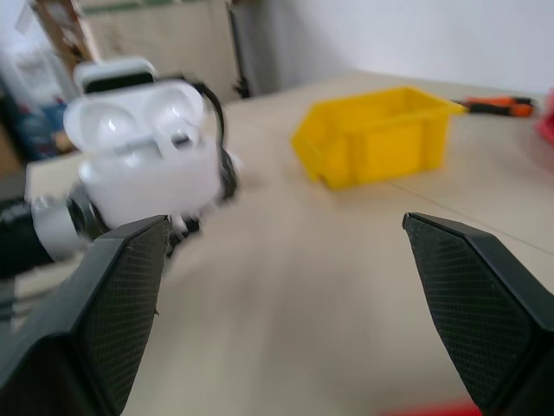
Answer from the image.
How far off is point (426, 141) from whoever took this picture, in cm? 41.8 centimeters
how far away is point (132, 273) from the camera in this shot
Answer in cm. 7.2 centimeters
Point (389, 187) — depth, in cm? 42.8 centimeters
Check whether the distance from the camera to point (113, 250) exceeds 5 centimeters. Yes
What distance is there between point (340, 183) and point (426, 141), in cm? 11.6 centimeters
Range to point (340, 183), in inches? 17.0 inches
